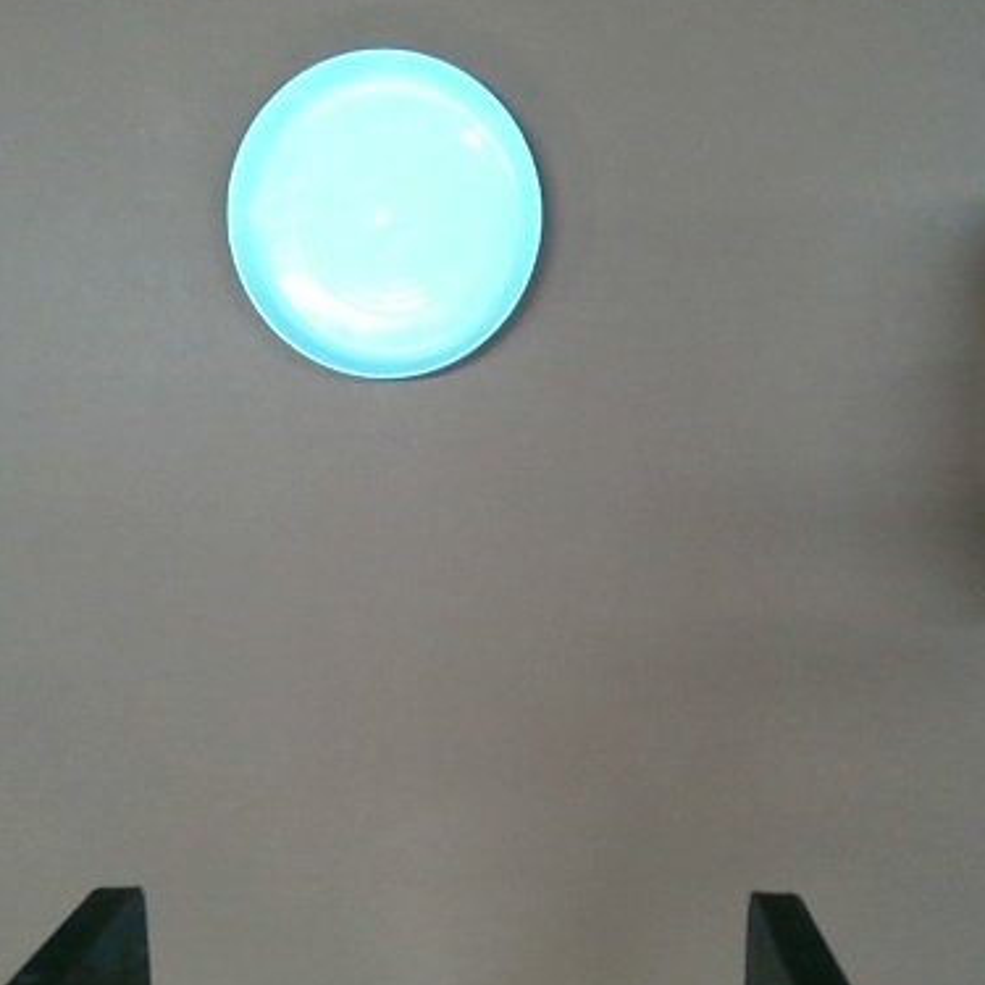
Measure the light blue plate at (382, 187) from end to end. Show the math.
True size ≈ 18.5 cm
Opposite edges: (386, 51), (386, 376)
Apparent size = 376 − 51 = 325 px
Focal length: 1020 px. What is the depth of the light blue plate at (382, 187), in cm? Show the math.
Distance from the camera = focal length × true size / apparent size = 1020 × 18.5 / 325 = 58.1 cm
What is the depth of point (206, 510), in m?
0.646
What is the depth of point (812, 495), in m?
0.627
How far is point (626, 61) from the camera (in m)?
0.588
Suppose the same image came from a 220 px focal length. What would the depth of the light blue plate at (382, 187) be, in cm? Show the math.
Distance from the camera = focal length × true size / apparent size = 220 × 18.5 / 325 = 12.5 cm
